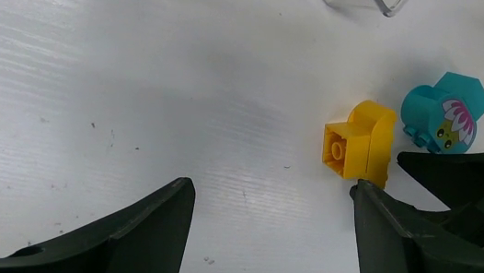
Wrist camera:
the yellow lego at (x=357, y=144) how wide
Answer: approximately 1.9 inches
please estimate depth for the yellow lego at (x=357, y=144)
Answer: approximately 10.0 inches
